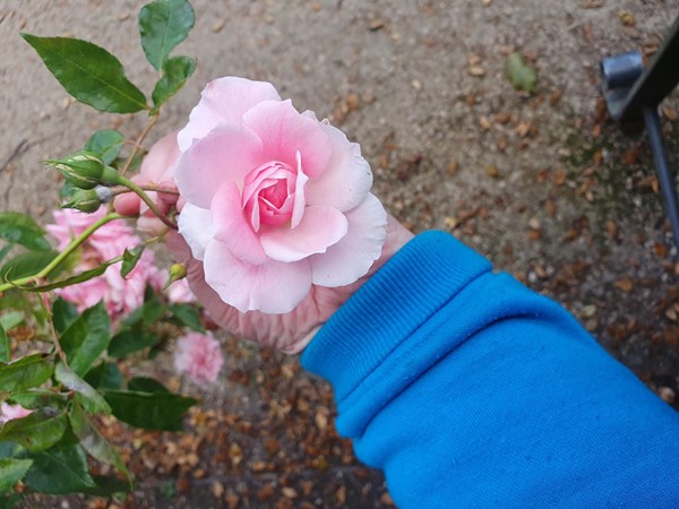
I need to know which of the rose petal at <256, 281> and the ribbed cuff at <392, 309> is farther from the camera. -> The ribbed cuff
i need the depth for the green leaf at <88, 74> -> Approximately 417 mm
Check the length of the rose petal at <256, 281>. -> Approximately 38 mm
